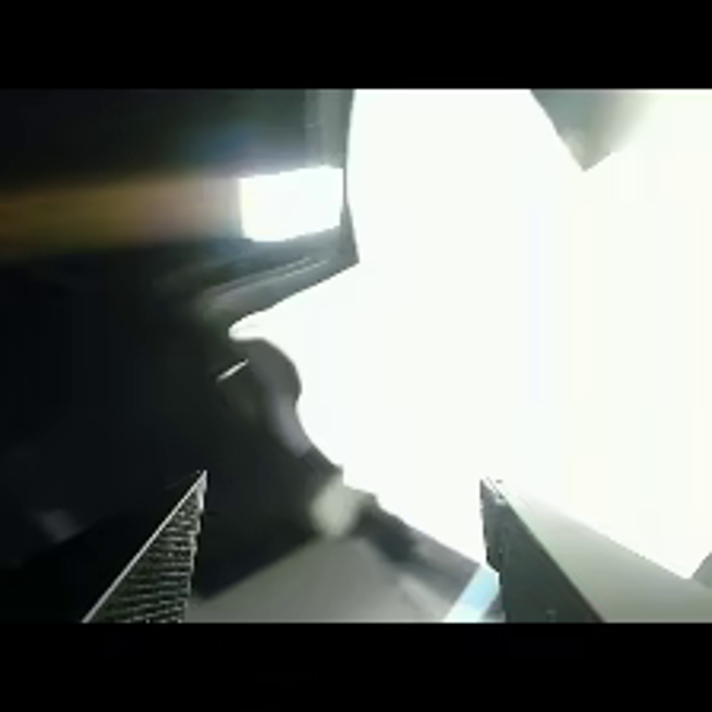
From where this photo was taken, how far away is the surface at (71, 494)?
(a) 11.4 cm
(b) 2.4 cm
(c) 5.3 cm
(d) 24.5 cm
d
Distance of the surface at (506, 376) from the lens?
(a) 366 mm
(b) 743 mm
a
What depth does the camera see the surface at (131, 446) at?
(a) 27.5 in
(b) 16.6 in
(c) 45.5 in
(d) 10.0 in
d
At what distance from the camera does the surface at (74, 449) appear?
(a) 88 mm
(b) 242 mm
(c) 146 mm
b
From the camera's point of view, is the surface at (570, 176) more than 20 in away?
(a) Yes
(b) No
b
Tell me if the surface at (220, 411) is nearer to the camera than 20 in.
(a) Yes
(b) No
a
